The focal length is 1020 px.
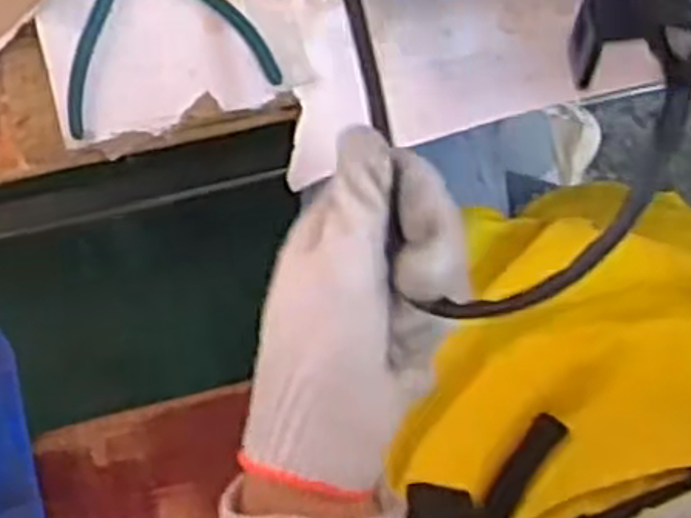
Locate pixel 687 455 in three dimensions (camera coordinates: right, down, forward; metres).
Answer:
(0.164, 0.094, 0.488)

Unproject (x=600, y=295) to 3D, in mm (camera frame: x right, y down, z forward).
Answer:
(145, 21, 572)

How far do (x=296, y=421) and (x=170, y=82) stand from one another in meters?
0.297

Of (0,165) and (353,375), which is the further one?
(0,165)

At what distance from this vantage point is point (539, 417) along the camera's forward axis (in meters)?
0.553

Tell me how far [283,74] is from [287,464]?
0.285m

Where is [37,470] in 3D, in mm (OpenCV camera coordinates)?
(-214, 146, 763)

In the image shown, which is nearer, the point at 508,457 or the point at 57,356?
the point at 508,457

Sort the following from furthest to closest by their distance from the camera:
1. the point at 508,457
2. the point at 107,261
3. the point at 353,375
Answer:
the point at 107,261 > the point at 508,457 > the point at 353,375

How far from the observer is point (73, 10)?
63.1 cm

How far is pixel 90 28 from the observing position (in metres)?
0.632

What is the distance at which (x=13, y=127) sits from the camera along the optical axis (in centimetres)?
67.0

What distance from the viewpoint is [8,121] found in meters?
0.672

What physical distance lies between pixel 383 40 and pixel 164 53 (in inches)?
5.28

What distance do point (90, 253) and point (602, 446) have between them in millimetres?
1127

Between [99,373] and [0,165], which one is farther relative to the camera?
[99,373]

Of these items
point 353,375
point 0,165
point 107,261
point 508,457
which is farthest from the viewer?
point 107,261

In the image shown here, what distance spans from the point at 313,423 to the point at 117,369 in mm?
1197

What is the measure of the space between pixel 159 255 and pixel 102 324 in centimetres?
12.8

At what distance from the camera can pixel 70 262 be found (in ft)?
4.993

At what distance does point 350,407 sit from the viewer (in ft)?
1.334

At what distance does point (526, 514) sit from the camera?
519 millimetres

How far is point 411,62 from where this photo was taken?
0.607 m
